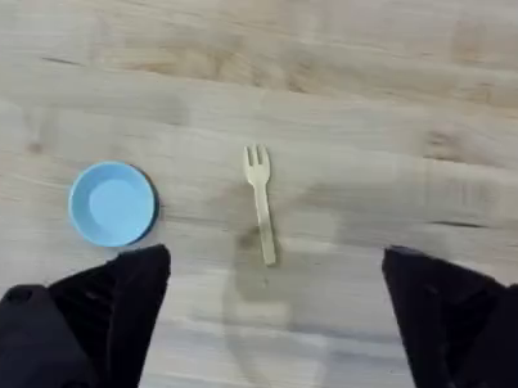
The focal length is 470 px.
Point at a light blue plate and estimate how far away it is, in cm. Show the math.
Position in the image: (112, 198)
Endpoints: (70, 204), (156, 204)
Size in the image = 156 − 70 = 86 px
Real size ≈ 7.9 cm
Distance = focal length × real size / size in the image = 470 × 7.9 / 86 = 43.2 cm
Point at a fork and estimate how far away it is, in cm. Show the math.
Position in the image: (259, 165)
Endpoints: (256, 145), (262, 253)
Size in the image = √((262 − 256)² + (253 − 145)²) = 108 px
Real size ≈ 10.1 cm
Distance = focal length × real size / size in the image = 470 × 10.1 / 108 = 44.0 cm
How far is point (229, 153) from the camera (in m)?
0.44
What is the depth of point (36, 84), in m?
0.44
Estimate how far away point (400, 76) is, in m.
0.44
